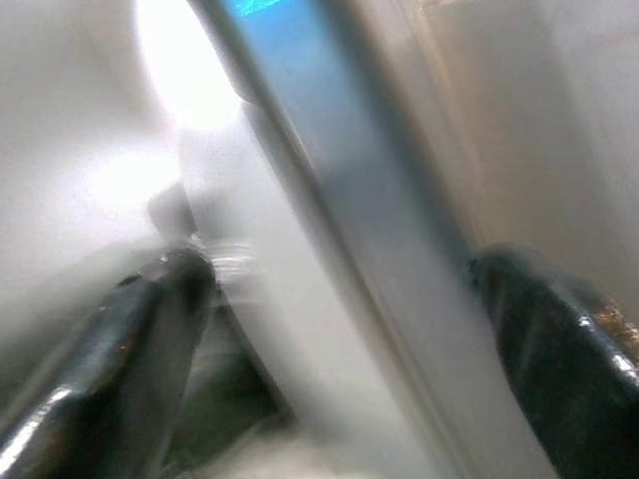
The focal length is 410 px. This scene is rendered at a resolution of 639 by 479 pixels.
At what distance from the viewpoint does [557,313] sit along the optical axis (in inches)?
2.70

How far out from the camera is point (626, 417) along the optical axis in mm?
61

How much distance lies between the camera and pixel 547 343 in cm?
7.1

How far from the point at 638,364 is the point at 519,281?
0.084 ft

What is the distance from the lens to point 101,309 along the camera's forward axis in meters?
0.072

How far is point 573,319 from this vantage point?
6.6 centimetres

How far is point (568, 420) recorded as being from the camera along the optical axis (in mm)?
68

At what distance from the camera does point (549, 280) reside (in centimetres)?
7.5

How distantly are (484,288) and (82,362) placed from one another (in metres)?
0.081

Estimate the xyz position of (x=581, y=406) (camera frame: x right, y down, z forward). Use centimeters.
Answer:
(4.2, 2.6, 6.5)

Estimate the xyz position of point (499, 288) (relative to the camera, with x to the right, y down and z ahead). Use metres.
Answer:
(0.039, 0.011, 0.088)

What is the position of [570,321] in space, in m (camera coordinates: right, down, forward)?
(0.040, 0.013, 0.066)

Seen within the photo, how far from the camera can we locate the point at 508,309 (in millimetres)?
84

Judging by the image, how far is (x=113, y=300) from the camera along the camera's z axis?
71 millimetres
